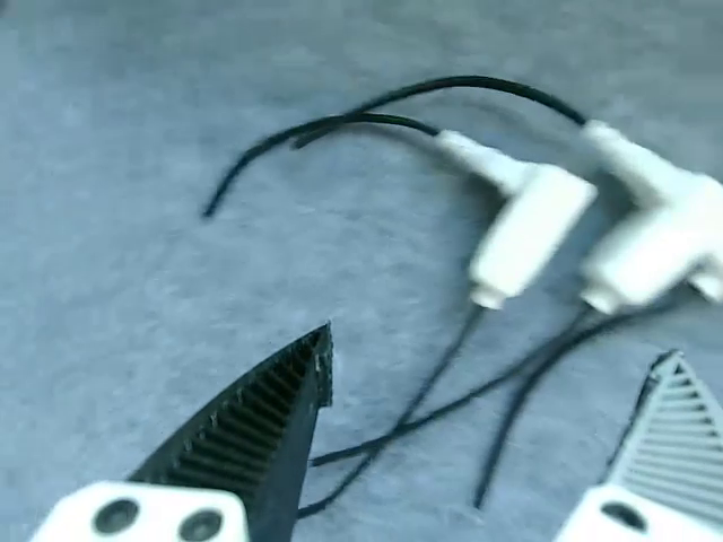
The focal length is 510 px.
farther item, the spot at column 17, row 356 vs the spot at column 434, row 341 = the spot at column 17, row 356
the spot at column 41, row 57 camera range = 26.5 cm
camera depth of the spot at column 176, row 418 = 25.1 cm
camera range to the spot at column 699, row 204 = 17.4 cm
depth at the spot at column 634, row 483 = 7.8 cm
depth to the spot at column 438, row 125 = 22.1 cm
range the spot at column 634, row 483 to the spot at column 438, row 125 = 17.2 cm
